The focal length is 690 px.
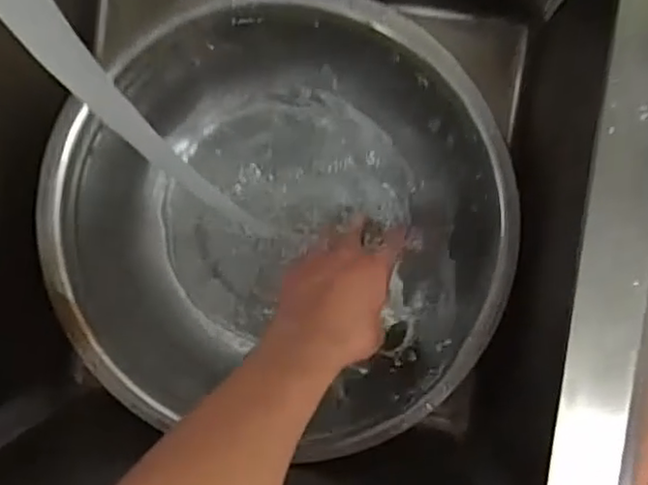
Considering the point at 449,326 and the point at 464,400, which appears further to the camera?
the point at 464,400

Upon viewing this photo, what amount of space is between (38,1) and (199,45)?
364mm

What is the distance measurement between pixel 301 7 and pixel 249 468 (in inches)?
13.11

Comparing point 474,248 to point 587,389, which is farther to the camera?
point 474,248

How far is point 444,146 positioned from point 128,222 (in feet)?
0.853

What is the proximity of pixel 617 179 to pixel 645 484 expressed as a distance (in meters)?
0.174

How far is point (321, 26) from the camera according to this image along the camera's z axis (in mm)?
524

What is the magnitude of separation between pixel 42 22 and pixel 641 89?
31.3 cm

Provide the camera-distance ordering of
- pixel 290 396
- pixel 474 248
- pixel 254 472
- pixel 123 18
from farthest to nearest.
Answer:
pixel 123 18 → pixel 474 248 → pixel 290 396 → pixel 254 472

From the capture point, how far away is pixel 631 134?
374 millimetres

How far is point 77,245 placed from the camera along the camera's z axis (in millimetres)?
558

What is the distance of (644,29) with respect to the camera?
37.0 cm

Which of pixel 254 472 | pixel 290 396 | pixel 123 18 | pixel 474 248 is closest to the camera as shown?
pixel 254 472

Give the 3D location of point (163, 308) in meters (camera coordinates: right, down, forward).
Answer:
(-0.133, 0.055, 0.583)

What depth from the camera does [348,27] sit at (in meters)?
0.521

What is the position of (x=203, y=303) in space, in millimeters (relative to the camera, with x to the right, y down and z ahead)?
(-109, 56, 635)

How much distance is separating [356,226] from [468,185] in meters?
0.092

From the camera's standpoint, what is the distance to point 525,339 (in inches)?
18.96

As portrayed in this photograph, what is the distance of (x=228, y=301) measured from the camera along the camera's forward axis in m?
0.636

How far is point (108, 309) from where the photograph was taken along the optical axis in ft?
1.862

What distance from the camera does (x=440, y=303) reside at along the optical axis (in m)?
0.537

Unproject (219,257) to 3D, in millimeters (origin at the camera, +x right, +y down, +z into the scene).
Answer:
(-93, 14, 626)

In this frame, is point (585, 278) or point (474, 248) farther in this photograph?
point (474, 248)
